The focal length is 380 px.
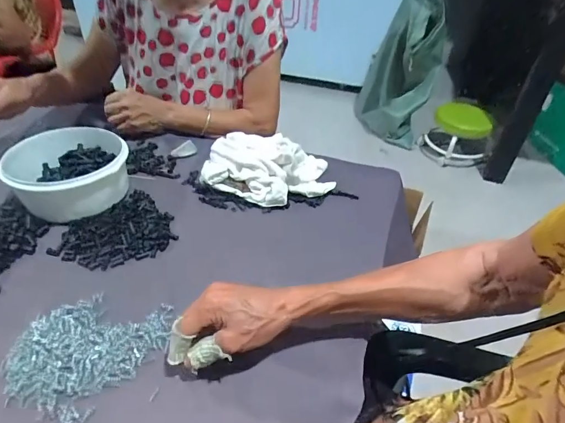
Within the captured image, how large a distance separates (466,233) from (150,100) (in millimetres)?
1469

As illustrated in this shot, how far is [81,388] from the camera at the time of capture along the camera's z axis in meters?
0.354

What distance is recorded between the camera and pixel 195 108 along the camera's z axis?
73.2 cm

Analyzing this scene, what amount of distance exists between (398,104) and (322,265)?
48.48 inches

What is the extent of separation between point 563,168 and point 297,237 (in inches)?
59.69

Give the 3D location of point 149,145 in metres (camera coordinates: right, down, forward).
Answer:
(-0.248, -0.123, 0.700)

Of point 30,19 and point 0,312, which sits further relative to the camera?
point 30,19

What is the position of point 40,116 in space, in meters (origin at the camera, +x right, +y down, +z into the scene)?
(-0.457, -0.180, 0.710)

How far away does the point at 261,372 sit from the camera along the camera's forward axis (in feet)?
1.252

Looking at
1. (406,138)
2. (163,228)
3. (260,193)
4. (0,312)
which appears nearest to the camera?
(0,312)

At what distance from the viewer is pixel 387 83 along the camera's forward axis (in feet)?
5.907

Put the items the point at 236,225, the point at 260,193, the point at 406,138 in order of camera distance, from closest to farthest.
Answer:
1. the point at 260,193
2. the point at 236,225
3. the point at 406,138

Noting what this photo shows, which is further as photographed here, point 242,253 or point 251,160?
point 242,253

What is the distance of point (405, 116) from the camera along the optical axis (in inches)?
69.58

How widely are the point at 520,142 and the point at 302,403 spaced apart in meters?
1.704

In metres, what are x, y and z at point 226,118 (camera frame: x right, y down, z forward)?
(-0.111, -0.185, 0.742)

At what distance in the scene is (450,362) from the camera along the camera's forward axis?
0.418 m

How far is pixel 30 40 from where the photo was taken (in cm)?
119.9

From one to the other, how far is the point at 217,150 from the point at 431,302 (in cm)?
39.4

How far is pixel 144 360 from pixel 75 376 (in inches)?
2.49

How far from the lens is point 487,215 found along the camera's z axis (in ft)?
5.418

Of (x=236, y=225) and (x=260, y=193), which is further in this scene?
(x=236, y=225)

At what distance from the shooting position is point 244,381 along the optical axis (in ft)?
1.233
